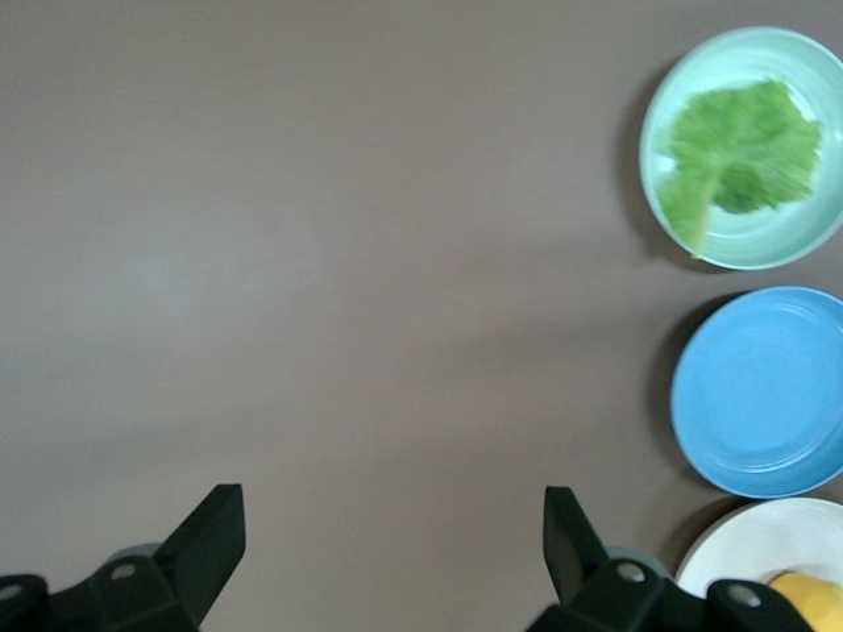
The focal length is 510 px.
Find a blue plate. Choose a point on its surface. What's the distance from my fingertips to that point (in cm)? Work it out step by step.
Where the fingertips would meet: pixel (393, 514), depth ≈ 16.4 cm
Blue plate: pixel (756, 398), depth ≈ 47.2 cm
Forward = object depth - fingertip depth = 47.2 - 16.4 = 30.8 cm
Right of the fingertips ≈ 31.9 cm
Down from the fingertips ≈ 0.9 cm
Straight-line distance = √(forward² + right² + down²) = √(30.8² + 31.9² + 0.9²) = 44.4 cm
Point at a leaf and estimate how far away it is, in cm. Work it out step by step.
Position in the image: (744, 145)
Opposite edges: (659, 195), (803, 118)
Apparent size = √((803 - 659)² + (195 - 118)²) = 163 px
Actual size ≈ 13.7 cm
Depth = focal length · actual size / apparent size = 510 · 13.7 / 163 = 42.9 cm
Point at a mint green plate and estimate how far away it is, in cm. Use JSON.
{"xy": [768, 237], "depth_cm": 45.1}
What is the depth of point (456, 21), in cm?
43.1
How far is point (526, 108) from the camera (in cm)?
44.3
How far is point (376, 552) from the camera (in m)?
0.487
